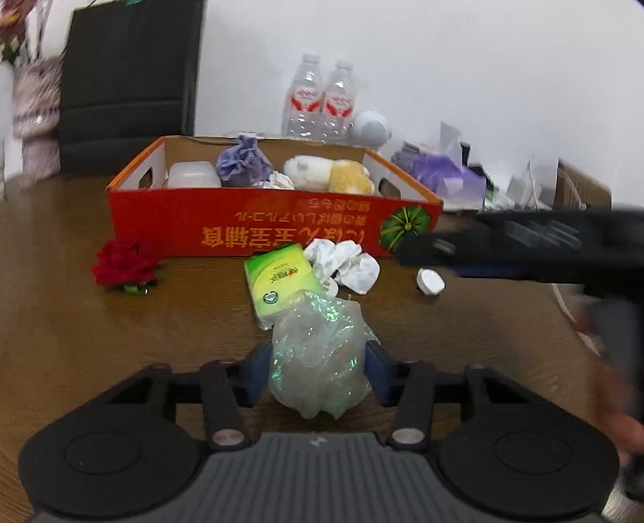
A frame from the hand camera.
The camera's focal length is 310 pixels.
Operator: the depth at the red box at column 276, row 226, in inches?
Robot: 11
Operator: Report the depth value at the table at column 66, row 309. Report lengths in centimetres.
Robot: 18
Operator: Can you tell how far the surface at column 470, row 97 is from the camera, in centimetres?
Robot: 60
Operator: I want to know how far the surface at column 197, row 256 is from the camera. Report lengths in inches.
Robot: 11
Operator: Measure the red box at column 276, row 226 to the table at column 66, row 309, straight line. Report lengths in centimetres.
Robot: 20
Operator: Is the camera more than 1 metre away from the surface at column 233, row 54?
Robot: no
